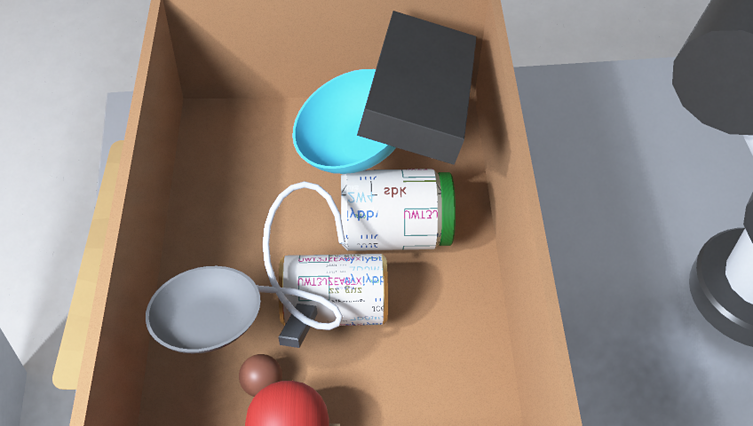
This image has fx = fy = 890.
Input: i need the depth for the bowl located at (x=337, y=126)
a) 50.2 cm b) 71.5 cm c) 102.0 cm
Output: c) 102.0 cm
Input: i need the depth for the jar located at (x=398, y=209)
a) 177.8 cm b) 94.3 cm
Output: b) 94.3 cm
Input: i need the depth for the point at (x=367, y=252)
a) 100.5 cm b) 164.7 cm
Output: a) 100.5 cm
